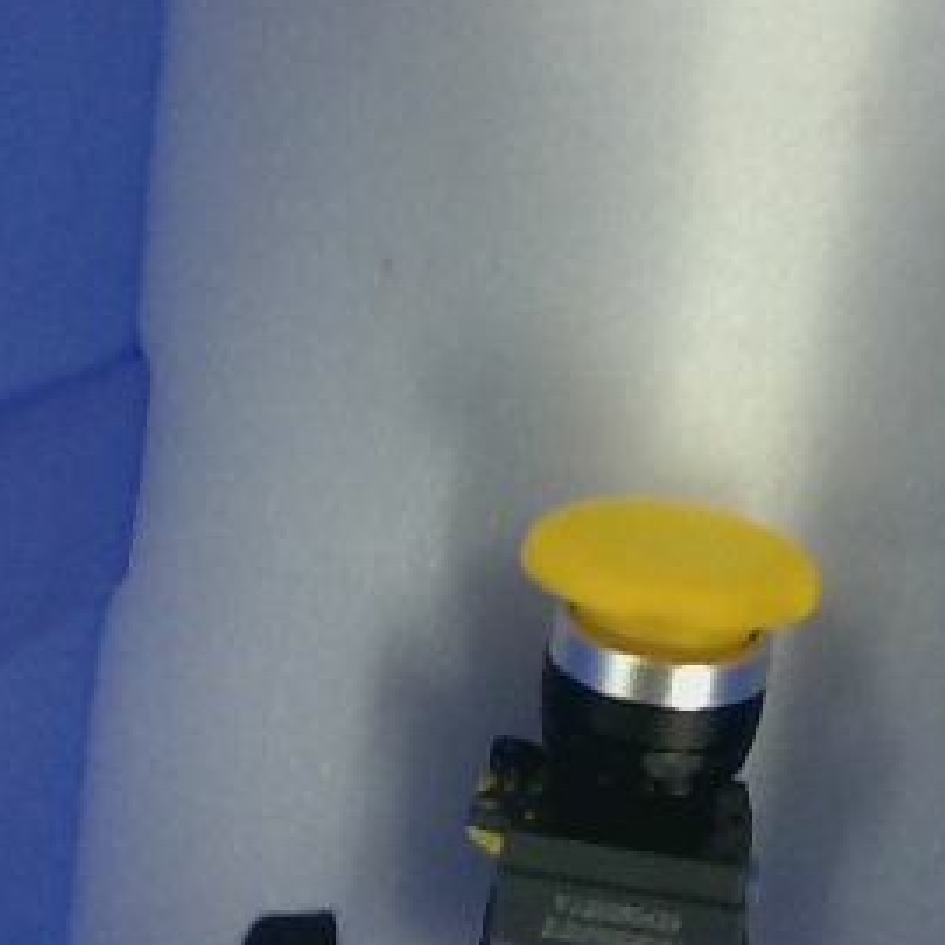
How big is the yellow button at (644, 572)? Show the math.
True span ≈ 3.9 cm
Edge pixels: (527, 543), (806, 613)
Apparent span = √((806 - 527)² + (613 - 543)²) = 288 px
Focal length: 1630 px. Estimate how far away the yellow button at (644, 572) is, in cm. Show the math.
Distance = focal length · true span / apparent span = 1630 · 3.9 / 288 = 22.1 cm
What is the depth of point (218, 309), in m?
0.243
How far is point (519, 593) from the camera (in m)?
0.246
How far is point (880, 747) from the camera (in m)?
0.248
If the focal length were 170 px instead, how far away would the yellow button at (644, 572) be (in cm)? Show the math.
Distance = focal length · true span / apparent span = 170 · 3.9 / 288 = 2.3 cm
